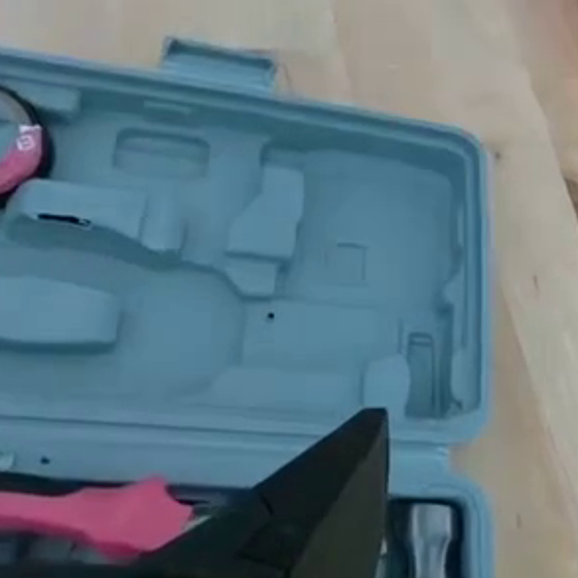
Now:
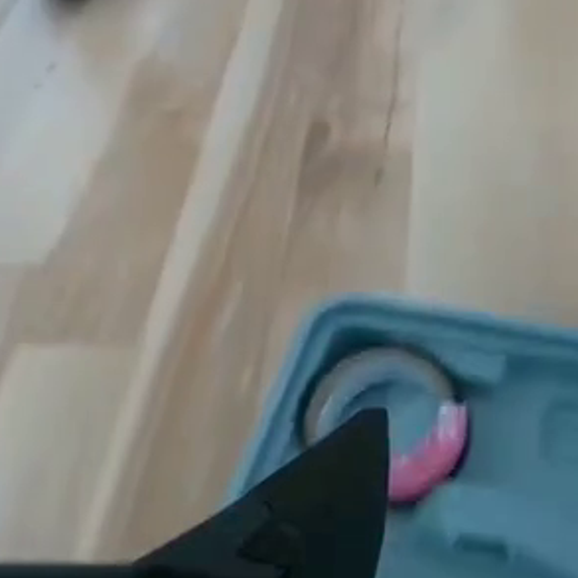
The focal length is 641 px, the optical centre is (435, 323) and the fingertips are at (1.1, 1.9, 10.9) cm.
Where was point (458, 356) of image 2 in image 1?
[34, 90]
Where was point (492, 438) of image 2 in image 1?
[72, 155]
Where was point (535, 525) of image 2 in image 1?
[102, 206]
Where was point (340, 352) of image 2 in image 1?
out of view
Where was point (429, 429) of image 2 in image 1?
[10, 143]
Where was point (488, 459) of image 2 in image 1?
[68, 169]
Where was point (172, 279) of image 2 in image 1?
out of view
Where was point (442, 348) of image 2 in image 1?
[18, 84]
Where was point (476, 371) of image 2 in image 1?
[51, 102]
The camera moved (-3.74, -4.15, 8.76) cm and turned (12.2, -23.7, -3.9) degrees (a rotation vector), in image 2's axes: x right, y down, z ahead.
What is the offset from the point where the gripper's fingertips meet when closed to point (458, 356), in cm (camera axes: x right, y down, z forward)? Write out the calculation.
Same point in image 1: (34, 90)
Lens distortion: small
Corrected for the turn = (34, 90) rotated by (-12.2, 23.7, 3.9) degrees = (361, 244)
Disparity in y = 244 − 356 = -112 px
Pixels from centre = 244 − 323 = -79 px
Depth = (focal length × move down − pixels from centre × move ahead) ÷ disparity = (641 × (-4.15) − (-79) × 8.76) ÷ (-112) = (-2660.15 − (-692.04)) ÷ (-112) = -1968.11 ÷ (-112) = 17.6 cm
Right of the camera = (x − centre x) × depth ÷ focal length = (458 − 435) × 17.6 ÷ 641 = 0.6 cm
Down from the camera = (y − centre y) × depth ÷ focal length = (356 − 323) × 17.6 ÷ 641 = 0.9 cm
From the fingertips = (right, down, depth) − fingertips = (0.6, 0.9, 17.6) − (1.1, 1.9, 10.9) = (-0.5, -1.0, 6.7) cm
If I closed now, would that point be between the fingertips? no
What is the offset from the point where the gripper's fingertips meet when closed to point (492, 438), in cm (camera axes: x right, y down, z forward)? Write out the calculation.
Same point in image 1: (72, 155)
Lens distortion: small
Corrected for the turn = (72, 155) rotated by (-12.2, 23.7, 3.9) degrees = (382, 296)
Disparity in y = 296 − 438 = -142 px
Pixels from centre = 296 − 323 = -27 px
Depth = (focal length × move down − pixels from centre × move ahead) ÷ disparity = (641 × (-4.15) − (-27) × 8.76) ÷ (-142) = (-2660.15 − (-236.52)) ÷ (-142) = -2423.63 ÷ (-142) = 17.1 cm
Right of the camera = (x − centre x) × depth ÷ focal length = (492 − 435) × 17.1 ÷ 641 = 1.5 cm
Down from the camera = (y − centre y) × depth ÷ focal length = (438 − 323) × 17.1 ÷ 641 = 3.1 cm
From the fingertips = (right, down, depth) − fingertips = (1.5, 3.1, 17.1) − (1.1, 1.9, 10.9) = (0.4, 1.2, 6.2) cm
If I closed now, would that point be between the fingertips? no
